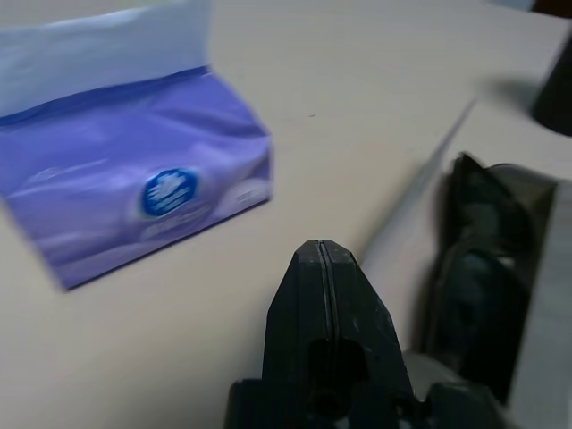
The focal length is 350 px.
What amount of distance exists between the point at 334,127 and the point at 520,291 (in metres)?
0.178

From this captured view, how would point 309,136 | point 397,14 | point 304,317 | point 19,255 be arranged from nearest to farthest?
point 304,317 < point 19,255 < point 309,136 < point 397,14

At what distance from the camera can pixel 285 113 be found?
0.293 m

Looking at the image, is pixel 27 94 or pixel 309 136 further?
pixel 309 136

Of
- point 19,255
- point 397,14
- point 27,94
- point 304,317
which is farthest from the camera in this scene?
point 397,14

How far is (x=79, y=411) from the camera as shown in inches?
5.03

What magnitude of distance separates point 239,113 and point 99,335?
4.73 inches

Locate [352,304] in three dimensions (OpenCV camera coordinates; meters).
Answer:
(0.015, 0.020, 0.082)

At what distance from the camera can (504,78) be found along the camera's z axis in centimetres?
35.8

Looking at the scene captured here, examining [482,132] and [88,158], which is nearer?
[88,158]

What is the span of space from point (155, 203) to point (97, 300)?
0.054 metres

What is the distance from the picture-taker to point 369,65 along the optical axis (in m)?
0.372

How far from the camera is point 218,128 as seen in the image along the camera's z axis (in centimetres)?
17.2

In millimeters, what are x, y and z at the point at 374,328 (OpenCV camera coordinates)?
(19, 24, 77)

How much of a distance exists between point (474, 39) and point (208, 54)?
33.4 centimetres

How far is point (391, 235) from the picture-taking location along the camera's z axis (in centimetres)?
19.5

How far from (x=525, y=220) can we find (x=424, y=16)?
1.505 ft

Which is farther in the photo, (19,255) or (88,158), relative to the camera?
(19,255)

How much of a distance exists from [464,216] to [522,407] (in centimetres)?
10.3

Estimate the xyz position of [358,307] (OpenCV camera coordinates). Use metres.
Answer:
(0.017, 0.021, 0.082)

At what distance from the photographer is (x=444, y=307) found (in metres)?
0.144

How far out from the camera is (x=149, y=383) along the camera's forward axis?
0.135m

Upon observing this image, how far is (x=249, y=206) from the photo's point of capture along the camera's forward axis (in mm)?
201
